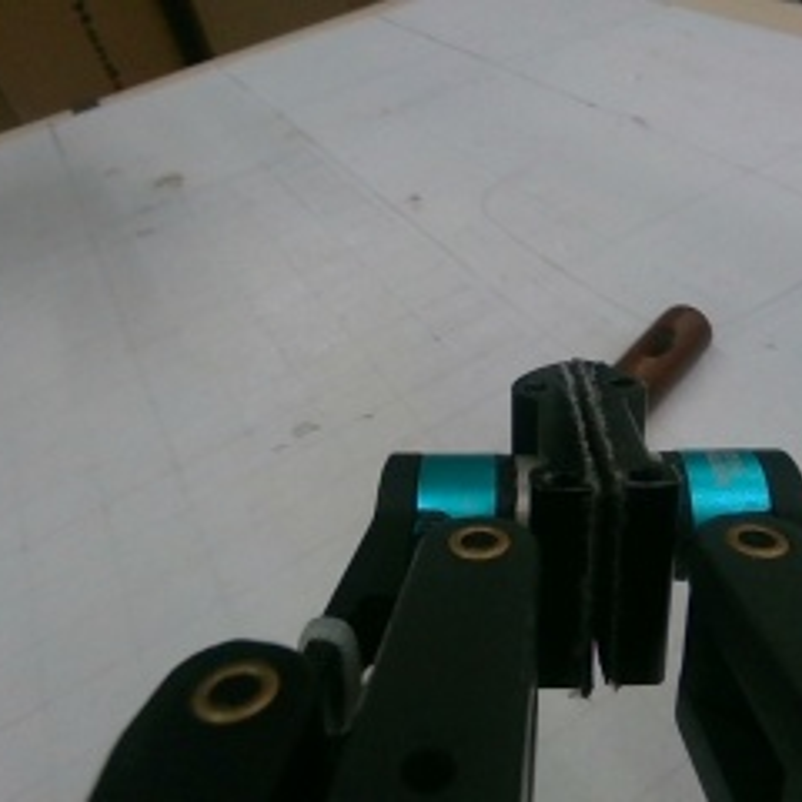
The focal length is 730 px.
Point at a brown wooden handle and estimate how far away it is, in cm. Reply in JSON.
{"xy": [656, 359], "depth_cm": 21.5}
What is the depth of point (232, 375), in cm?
26.1
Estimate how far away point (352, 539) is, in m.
0.198
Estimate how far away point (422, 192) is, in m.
0.340
